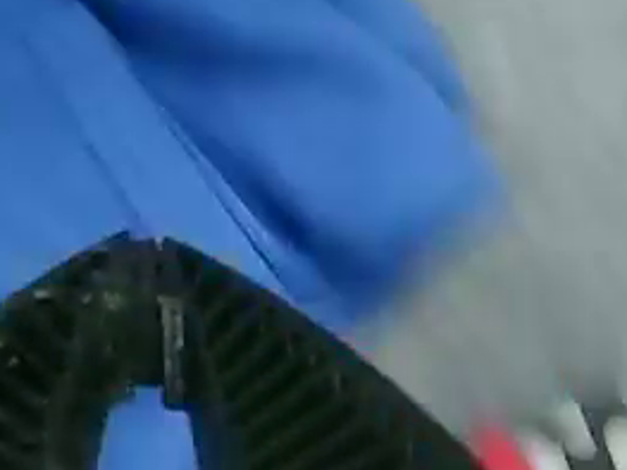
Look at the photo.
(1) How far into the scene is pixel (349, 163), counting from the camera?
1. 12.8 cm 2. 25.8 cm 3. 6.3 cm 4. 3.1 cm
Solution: 2
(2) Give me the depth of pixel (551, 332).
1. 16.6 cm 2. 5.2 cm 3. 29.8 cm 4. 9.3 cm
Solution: 3
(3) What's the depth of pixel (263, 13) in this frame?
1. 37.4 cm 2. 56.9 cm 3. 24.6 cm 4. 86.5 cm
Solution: 3
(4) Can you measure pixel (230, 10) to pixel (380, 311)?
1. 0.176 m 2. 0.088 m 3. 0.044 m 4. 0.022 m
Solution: 2
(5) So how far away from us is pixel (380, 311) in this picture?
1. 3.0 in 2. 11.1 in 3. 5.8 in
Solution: 2
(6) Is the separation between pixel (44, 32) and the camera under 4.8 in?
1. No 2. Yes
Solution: 1
